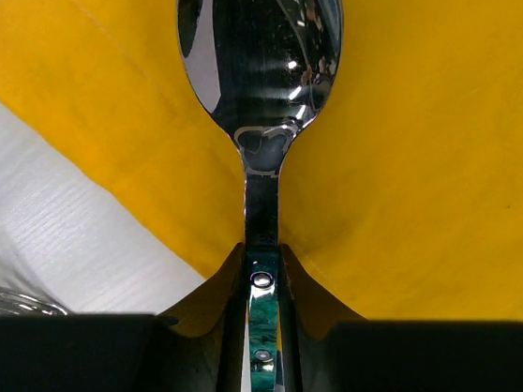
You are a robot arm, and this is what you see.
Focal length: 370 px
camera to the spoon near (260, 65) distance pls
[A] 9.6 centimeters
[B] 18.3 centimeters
[A] 9.6 centimeters
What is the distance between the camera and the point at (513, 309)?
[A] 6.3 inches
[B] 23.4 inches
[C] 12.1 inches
[A] 6.3 inches
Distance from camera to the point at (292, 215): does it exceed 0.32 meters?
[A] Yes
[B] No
[B] No
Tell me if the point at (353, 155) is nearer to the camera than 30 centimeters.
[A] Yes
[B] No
[A] Yes
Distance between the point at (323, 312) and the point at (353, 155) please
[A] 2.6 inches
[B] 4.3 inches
[A] 2.6 inches
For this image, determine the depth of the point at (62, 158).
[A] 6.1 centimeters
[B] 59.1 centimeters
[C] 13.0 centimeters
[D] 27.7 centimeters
[C] 13.0 centimeters
